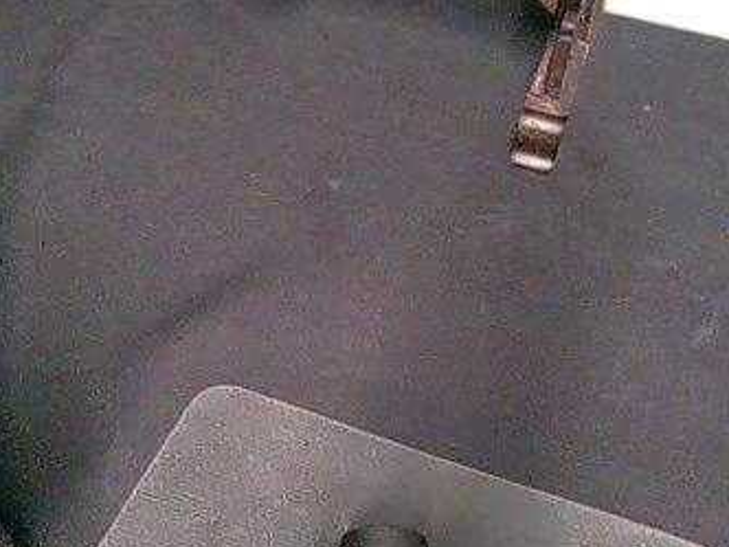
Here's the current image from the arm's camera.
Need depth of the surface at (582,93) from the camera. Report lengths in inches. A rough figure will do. 12
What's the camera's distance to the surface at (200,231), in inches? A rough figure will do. 10
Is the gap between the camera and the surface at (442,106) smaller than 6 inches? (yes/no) no
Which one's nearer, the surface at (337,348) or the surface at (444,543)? surface at (444,543)
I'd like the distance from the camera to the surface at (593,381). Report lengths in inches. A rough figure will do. 9
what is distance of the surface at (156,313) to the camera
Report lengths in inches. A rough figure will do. 9
